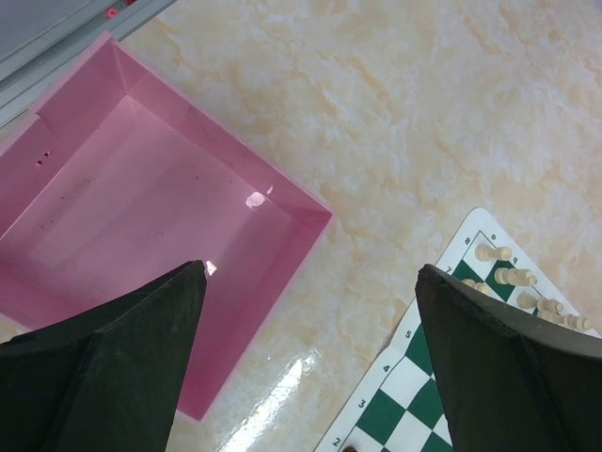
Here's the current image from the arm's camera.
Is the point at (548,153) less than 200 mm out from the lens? No.
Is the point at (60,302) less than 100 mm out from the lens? No.
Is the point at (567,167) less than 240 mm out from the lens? No.
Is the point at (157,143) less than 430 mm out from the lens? Yes.
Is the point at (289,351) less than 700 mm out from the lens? Yes.
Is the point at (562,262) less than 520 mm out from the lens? Yes.
